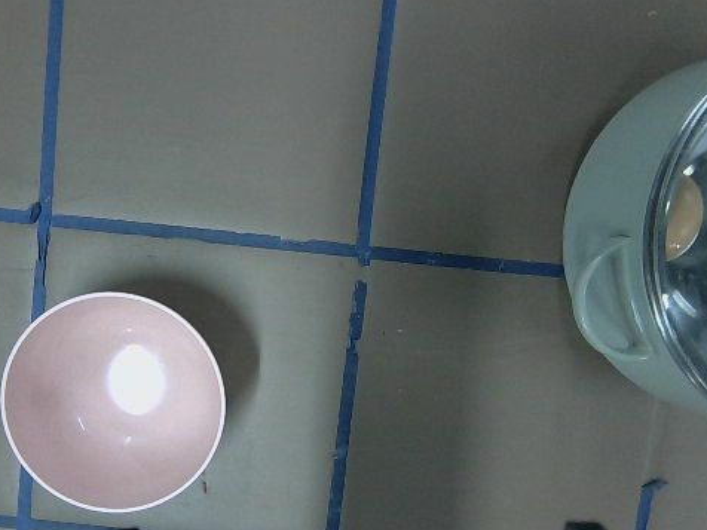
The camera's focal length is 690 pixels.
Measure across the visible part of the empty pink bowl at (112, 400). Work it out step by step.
Physical size ≈ 14.7 cm
Edge pixels: (113, 293), (113, 512)
Size in pixels = 512 − 293 = 219 px
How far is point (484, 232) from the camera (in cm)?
51.2
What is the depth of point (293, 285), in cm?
51.7
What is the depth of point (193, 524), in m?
0.536
